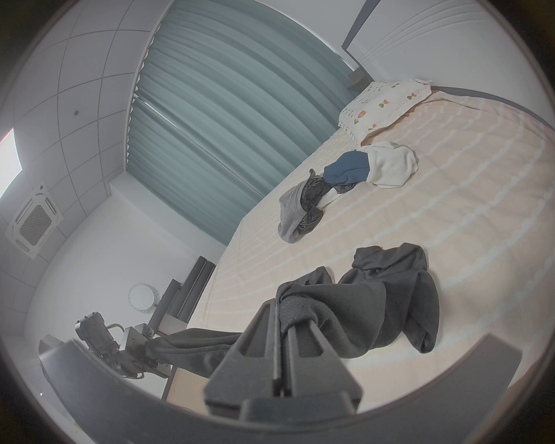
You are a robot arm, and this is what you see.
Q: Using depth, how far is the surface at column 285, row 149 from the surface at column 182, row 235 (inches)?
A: Looks like 94.8 in.
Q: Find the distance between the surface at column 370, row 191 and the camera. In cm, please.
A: I'd estimate 39.3 cm.
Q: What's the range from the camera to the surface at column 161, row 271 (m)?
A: The camera is 2.284 m from the surface at column 161, row 271.
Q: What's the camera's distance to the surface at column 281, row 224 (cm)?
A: That's 56.2 cm.
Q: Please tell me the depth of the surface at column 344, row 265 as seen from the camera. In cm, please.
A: Roughly 32.3 cm from the viewpoint.
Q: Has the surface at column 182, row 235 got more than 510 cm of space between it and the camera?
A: no
